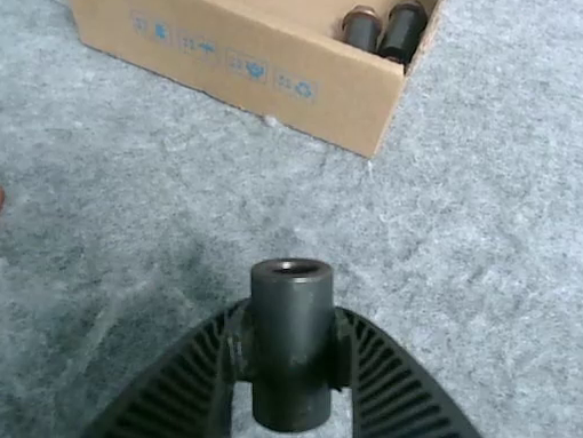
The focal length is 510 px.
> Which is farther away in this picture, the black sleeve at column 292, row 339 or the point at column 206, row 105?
My answer is the point at column 206, row 105.
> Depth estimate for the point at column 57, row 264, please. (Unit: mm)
Roughly 191 mm from the viewpoint.
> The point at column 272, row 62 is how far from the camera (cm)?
The depth is 21.0 cm.
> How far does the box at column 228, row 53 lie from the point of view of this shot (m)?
0.217 m or so.
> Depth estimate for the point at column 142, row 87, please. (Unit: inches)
It's about 9.5 in away.
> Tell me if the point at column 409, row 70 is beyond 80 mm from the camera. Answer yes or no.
yes
